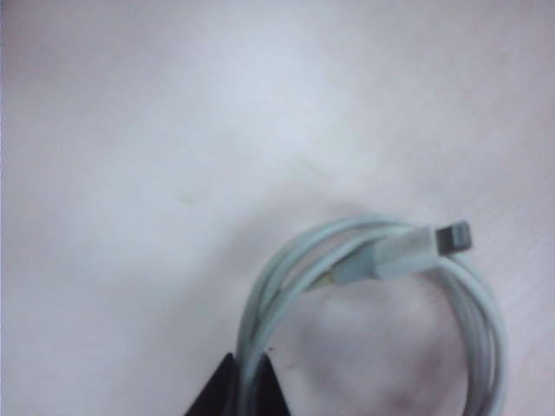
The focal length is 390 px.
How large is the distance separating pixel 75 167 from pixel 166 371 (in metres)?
0.072

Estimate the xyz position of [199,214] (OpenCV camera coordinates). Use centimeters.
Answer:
(-2.7, 0.2, 12.5)

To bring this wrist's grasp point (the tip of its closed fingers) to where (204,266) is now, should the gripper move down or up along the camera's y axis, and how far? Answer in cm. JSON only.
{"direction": "up", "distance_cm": 2.0}

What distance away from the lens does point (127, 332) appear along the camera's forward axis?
0.128 metres

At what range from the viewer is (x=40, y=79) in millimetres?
124

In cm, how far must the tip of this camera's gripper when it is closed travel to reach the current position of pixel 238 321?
3.2

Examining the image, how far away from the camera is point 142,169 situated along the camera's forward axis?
0.409ft

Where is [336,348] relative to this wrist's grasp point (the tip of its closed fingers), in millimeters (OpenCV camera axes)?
(26, 7, 31)

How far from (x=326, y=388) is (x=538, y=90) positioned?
4.45 inches

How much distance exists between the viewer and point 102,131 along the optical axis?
4.89 inches

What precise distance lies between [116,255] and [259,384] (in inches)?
2.72

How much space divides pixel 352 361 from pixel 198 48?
0.359 ft

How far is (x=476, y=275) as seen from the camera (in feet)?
0.401

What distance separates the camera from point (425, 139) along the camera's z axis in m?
0.121

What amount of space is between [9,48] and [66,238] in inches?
2.46

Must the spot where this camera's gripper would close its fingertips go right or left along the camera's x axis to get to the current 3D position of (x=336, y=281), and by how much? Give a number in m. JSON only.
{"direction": "right", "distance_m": 0.024}

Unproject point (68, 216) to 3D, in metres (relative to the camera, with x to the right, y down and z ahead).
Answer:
(-0.069, 0.002, 0.126)

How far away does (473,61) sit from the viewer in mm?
120

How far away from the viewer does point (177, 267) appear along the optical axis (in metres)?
0.126

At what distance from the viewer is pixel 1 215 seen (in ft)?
0.417

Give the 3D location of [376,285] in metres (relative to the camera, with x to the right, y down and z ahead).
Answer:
(0.029, 0.024, 0.124)

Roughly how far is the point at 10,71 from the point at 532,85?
161 mm
